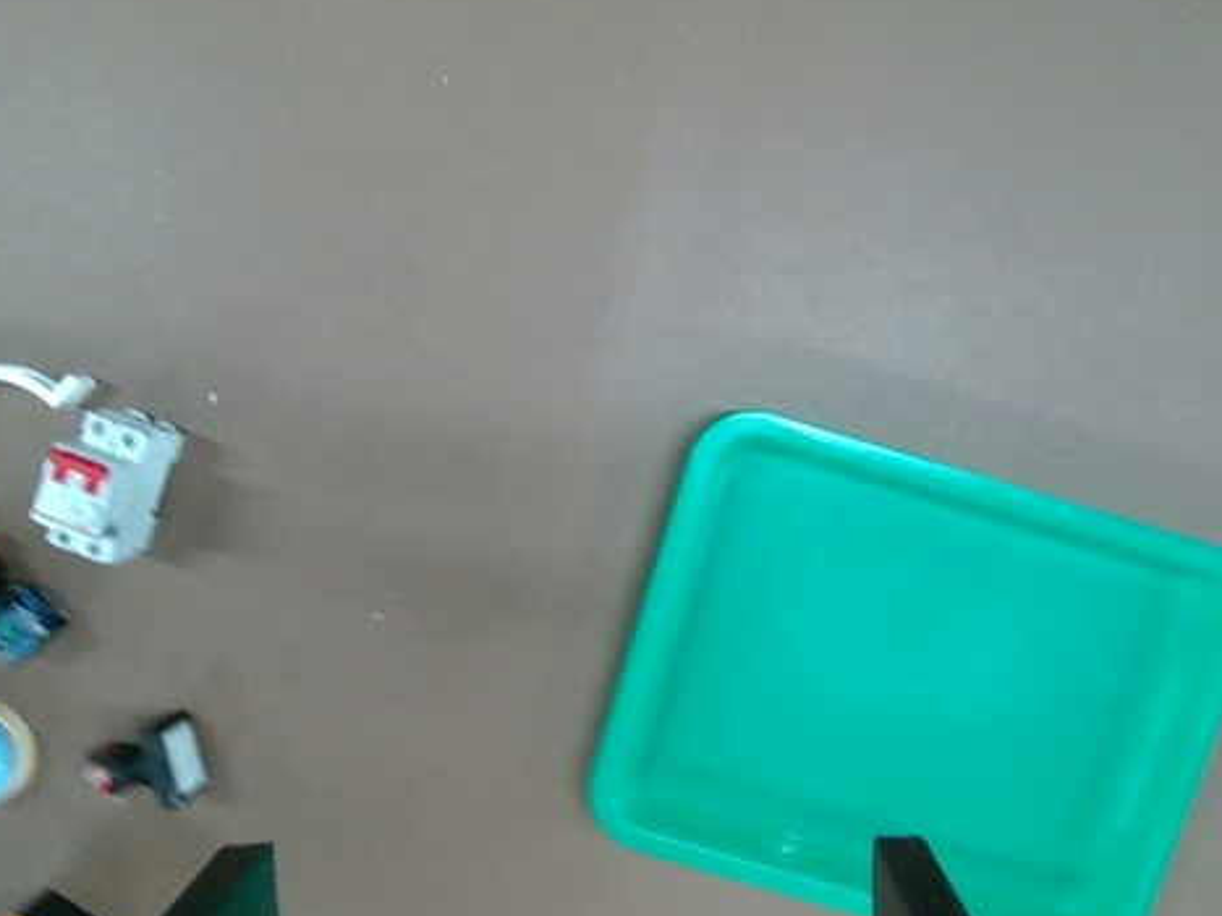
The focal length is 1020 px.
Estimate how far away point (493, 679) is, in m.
0.601
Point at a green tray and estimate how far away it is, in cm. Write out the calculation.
Location: (888, 642)
Edge pixels: (642, 613), (1198, 779)
Size in the image = √((1198 − 642)² + (779 − 613)²) = 580 px
Real size ≈ 33.1 cm
Distance = focal length × real size ÷ size in the image = 1020 × 33.1 ÷ 580 = 58.2 cm
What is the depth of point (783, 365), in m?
0.576
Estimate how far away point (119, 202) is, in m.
0.573
